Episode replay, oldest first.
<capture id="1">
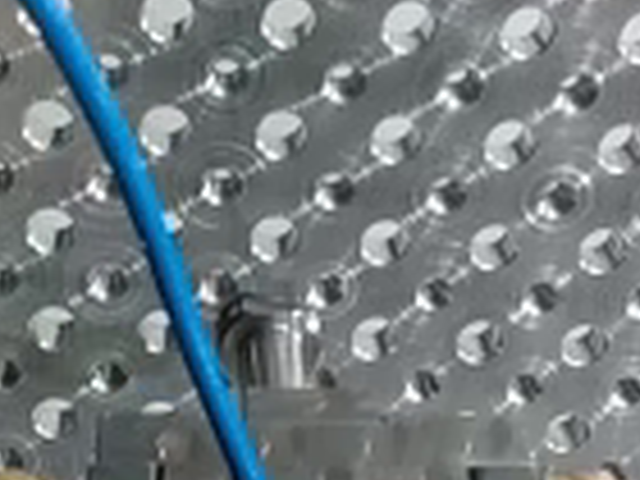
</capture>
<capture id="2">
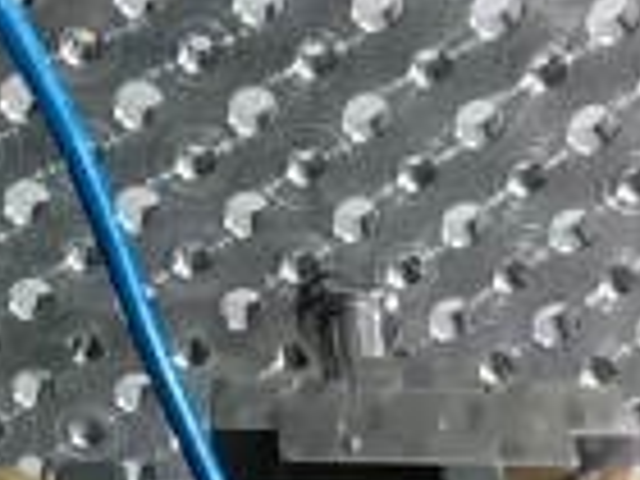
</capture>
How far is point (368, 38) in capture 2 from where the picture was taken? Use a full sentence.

Point (368, 38) in capture 2 has a depth from the camera of 238 millimeters.

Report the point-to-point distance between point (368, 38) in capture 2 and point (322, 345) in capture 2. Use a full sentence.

A string stretched from point (368, 38) in capture 2 to point (322, 345) in capture 2 would measure 57 millimeters.

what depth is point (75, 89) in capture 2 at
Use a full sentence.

Point (75, 89) in capture 2 lies at roughly 240 millimeters from the camera.

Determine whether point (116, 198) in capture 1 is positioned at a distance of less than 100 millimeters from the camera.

Nope.

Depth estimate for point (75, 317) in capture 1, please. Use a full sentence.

The camera is separated from point (75, 317) in capture 1 by 252 millimeters.

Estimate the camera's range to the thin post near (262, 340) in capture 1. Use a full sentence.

Seen from the camera, the thin post near (262, 340) in capture 1 lies at a depth of 245 millimeters.

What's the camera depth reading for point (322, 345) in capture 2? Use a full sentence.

Looking through the camera, point (322, 345) in capture 2 is about 256 millimeters away.

